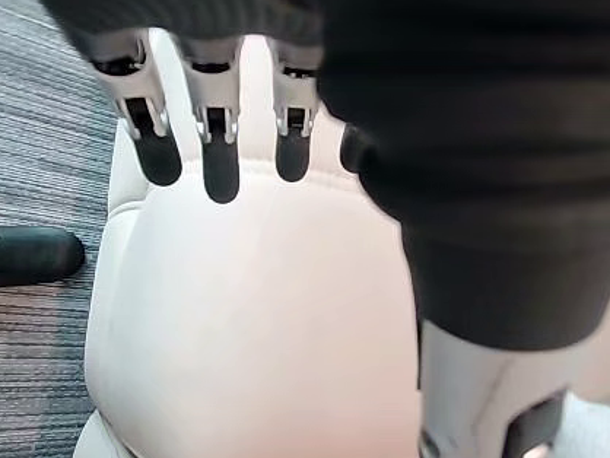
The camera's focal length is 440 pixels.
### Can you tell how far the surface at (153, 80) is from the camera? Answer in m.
Its depth is about 0.138 m.

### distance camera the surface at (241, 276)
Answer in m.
About 0.241 m.

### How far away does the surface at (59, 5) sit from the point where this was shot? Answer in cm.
Roughly 7.3 cm from the viewpoint.

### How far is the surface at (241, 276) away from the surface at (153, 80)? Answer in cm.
Best guess: 12.6 cm.

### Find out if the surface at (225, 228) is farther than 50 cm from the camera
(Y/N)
N.

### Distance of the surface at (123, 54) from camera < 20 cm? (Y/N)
Y.

